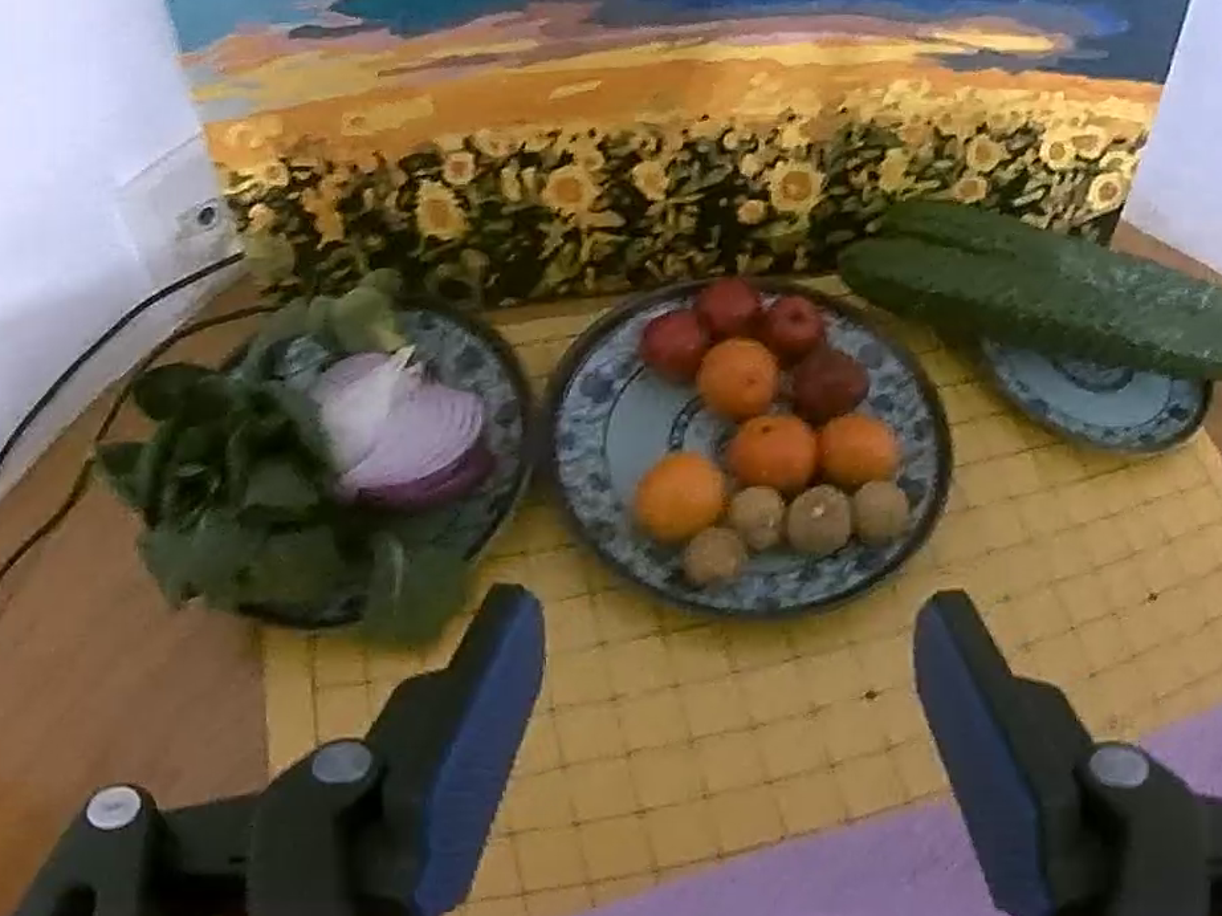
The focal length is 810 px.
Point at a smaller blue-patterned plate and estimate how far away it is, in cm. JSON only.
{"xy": [1113, 408], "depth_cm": 38.1}
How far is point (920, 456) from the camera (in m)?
0.35
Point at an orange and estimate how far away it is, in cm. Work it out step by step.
Location: (774, 451)
Edges: (731, 439), (817, 463)
Span in the image = √((817 - 731)² + (463 - 439)²) = 89 px
True span ≈ 3.6 cm
Distance from the camera = focal length × true span / span in the image = 810 × 3.6 / 89 = 32.8 cm
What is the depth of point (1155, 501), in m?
0.35
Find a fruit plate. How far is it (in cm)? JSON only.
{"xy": [612, 415], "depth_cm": 35.7}
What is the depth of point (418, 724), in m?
0.08
